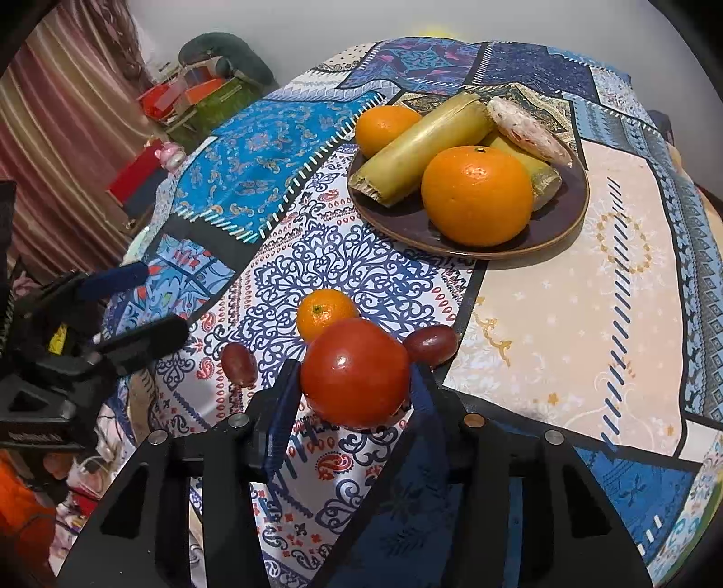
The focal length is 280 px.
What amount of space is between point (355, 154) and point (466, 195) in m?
0.135

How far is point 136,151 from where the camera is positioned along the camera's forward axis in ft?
3.507

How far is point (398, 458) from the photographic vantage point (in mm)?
112

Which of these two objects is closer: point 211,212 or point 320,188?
point 320,188

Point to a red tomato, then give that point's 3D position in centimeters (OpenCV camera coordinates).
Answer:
(356, 372), at (0.1, 2.7, 10.0)

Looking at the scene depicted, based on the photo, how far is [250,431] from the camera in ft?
0.238

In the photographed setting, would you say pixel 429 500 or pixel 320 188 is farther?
pixel 320 188

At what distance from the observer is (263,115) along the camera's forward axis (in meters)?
0.339

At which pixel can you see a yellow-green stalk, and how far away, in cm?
[420,147], 15.5 cm

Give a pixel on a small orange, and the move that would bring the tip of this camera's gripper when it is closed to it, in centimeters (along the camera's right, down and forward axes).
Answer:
[326,312], offset (-1.4, -3.0, 1.1)

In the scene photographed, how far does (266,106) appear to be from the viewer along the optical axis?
0.360 m

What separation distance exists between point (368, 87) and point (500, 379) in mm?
384

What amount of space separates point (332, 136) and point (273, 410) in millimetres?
277

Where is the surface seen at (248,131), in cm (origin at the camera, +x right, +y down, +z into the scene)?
(-14.1, -22.7, 30.9)

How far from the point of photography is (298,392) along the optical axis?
105 mm

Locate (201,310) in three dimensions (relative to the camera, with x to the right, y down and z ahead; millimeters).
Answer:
(-117, 8, 194)

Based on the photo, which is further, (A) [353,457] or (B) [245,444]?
(A) [353,457]

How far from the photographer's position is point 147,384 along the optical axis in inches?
7.07

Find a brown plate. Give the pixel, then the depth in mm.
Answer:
(561, 226), 132 mm

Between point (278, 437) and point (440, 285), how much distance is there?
0.389 feet

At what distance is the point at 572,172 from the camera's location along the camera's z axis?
0.480ft
